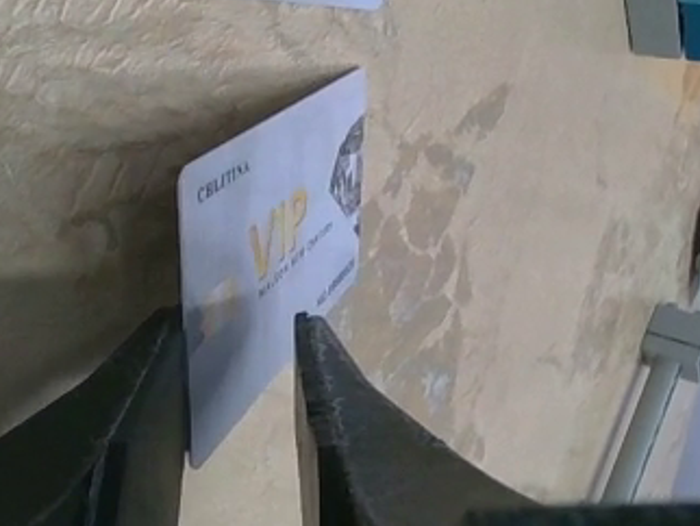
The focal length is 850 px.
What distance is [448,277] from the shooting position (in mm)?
264

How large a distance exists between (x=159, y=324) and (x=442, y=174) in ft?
0.42

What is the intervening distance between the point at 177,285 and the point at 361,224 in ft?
0.21

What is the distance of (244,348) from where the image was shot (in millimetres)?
167

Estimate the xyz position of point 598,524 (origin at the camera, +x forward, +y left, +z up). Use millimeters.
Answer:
(35, -10, -10)

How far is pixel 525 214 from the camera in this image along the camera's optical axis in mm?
304

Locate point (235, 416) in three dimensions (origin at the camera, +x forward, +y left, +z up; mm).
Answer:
(171, 23, -30)

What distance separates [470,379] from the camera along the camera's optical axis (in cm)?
30.2

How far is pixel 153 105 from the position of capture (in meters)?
0.14

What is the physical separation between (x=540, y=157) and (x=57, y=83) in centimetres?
20.9

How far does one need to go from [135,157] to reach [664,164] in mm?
370

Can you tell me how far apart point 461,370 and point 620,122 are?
0.15 metres

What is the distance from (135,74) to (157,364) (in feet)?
0.17

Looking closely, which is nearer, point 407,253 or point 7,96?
point 7,96

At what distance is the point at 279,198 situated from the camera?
0.552 ft

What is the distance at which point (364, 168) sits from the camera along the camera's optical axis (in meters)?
0.21

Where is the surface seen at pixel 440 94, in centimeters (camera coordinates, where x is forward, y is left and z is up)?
(22.9, -2.4, 4.6)

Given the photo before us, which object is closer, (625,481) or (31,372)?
(31,372)

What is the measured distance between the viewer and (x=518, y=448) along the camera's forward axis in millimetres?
368

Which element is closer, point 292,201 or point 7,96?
point 7,96

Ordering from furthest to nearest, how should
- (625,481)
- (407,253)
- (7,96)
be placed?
(625,481) > (407,253) > (7,96)

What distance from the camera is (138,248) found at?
0.15 m

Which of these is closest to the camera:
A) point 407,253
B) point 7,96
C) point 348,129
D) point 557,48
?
point 7,96
